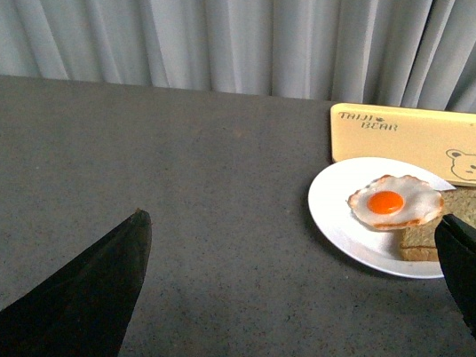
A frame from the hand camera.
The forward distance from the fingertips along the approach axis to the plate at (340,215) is 26 cm.
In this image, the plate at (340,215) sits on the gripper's right.
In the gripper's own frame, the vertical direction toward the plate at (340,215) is down.
